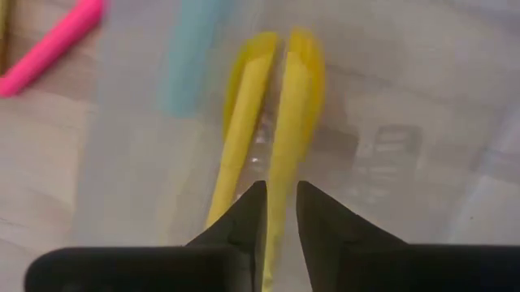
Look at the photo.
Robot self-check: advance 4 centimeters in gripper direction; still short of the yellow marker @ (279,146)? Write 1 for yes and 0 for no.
0
